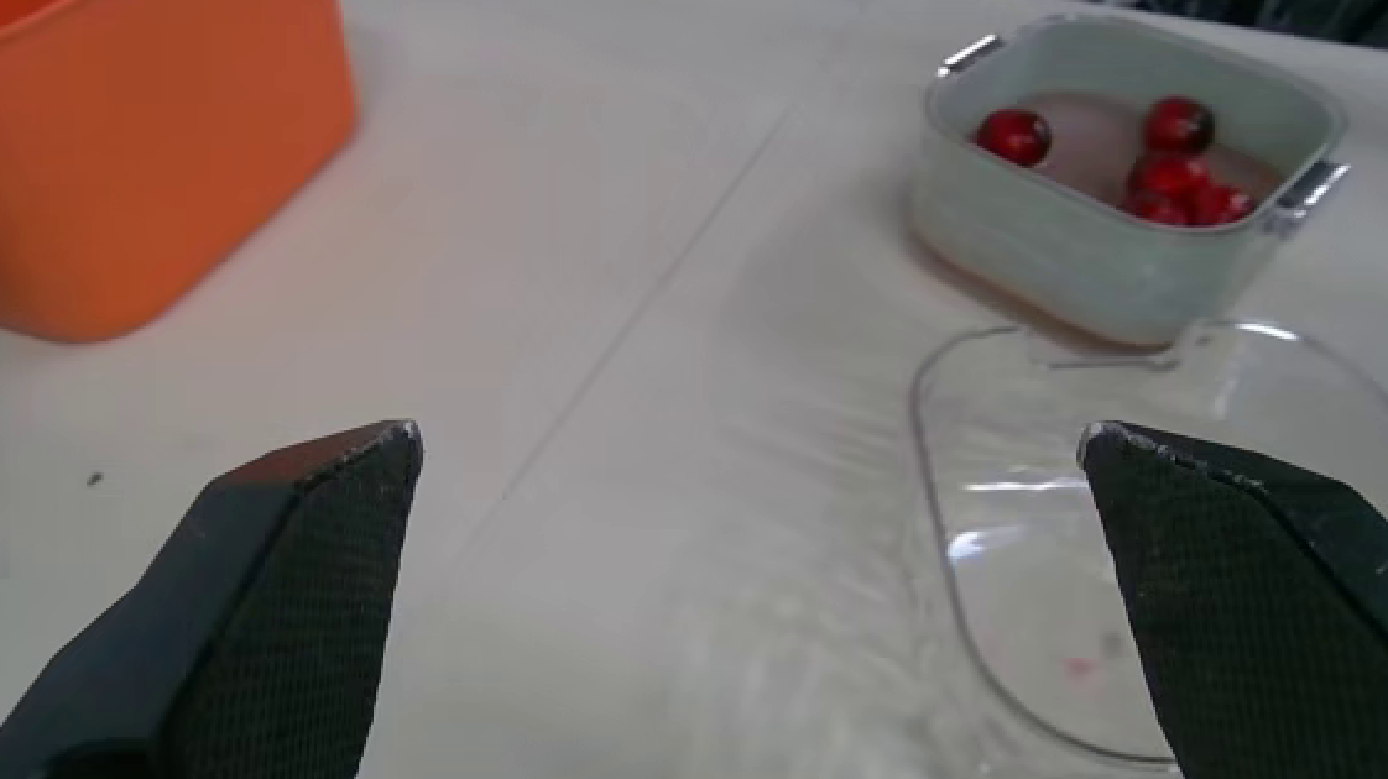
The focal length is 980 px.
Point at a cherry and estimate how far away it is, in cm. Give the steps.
Pixel: (1015, 134)
Opposite edges: (986, 119), (1048, 150)
Apparent size = sqrt((1048 - 986)^2 + (150 - 119)^2) = 69 px
Actual size: about 3.2 cm
Distance = focal length * actual size / apparent size = 980 * 3.2 / 69 = 45.4 cm
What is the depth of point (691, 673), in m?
0.317
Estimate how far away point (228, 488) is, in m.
0.075
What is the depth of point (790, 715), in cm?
30.6
